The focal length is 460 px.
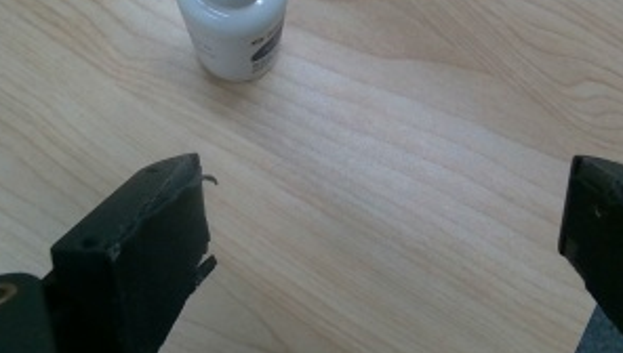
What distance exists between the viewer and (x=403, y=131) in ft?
0.569

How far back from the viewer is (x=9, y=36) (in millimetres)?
161

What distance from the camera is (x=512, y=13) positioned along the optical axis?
0.599 ft

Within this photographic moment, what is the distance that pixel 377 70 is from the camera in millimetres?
174

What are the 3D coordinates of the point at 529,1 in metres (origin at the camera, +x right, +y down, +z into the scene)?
(0.093, -0.075, 0.184)

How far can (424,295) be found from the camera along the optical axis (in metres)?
0.170

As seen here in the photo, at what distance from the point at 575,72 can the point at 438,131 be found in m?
0.068

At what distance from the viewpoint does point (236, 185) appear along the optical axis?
0.165m

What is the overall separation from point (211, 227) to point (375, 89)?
0.259ft

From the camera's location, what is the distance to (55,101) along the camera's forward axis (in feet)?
0.528

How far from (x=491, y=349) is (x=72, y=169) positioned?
0.163 m

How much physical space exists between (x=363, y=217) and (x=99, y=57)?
109 mm

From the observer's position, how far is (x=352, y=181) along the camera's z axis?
17.0 centimetres

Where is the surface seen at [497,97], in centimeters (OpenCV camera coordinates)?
(7.6, -3.2, 17.9)

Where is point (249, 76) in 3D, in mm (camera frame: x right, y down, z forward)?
(-21, -35, 161)

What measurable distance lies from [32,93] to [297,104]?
0.090m

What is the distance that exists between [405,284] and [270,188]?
0.061m

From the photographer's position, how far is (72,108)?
16.1cm

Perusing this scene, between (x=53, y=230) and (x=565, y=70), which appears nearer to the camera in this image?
(x=53, y=230)
